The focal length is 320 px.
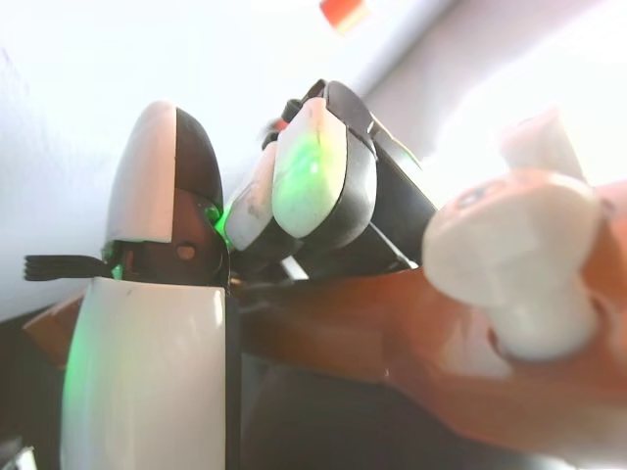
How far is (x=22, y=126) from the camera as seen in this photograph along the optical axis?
0.663ft

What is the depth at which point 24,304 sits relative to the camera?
450mm

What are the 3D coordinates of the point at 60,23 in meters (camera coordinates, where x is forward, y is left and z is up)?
(0.160, 0.141, 0.115)

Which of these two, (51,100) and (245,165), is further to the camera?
(245,165)

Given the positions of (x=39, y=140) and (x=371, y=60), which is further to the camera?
(x=371, y=60)

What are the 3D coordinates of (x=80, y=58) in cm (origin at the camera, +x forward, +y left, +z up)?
(18.2, 14.7, 10.9)

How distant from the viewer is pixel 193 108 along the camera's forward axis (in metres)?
0.270

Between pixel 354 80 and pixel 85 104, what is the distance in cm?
25.4

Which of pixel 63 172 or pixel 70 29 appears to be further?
pixel 63 172

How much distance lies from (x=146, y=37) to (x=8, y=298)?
432 millimetres

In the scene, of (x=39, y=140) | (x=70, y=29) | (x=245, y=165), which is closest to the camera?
(x=70, y=29)

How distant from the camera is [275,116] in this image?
344 mm

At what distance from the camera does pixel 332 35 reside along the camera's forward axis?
274mm

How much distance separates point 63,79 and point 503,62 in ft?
1.160

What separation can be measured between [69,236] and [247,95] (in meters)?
0.258

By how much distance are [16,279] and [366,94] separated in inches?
19.14

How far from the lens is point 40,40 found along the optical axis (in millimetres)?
162

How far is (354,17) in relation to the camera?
0.789 feet

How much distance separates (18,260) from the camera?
344 millimetres

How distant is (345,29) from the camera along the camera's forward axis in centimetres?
24.8

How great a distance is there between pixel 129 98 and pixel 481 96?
1.035 ft

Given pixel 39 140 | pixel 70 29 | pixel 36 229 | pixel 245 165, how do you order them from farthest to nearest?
1. pixel 245 165
2. pixel 36 229
3. pixel 39 140
4. pixel 70 29

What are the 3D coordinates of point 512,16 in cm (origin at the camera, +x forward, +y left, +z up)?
(28.9, -16.7, 21.1)
